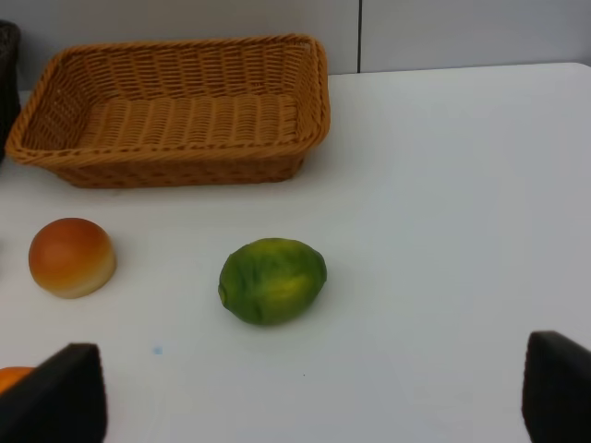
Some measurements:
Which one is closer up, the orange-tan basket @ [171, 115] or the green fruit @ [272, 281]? green fruit
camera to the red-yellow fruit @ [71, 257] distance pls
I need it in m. 0.438
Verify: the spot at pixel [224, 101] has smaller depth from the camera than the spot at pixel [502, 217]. No
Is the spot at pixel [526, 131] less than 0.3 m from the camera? No
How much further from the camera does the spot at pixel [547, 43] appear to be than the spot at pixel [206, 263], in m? 0.152
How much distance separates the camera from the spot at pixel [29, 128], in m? 0.527
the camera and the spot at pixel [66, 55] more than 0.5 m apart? Yes
